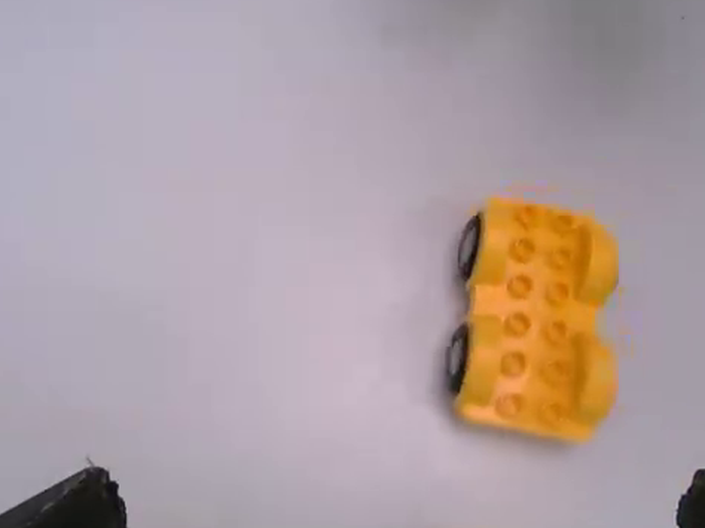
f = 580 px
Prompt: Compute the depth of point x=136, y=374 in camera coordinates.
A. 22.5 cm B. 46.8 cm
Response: A

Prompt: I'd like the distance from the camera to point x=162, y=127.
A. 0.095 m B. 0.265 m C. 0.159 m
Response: B

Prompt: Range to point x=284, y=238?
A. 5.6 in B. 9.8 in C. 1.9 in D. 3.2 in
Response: B

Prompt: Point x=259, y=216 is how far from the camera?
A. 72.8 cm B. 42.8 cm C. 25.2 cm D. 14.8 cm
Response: C

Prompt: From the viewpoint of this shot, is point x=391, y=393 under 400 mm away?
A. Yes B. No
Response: A

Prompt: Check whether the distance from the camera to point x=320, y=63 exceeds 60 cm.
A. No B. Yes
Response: A

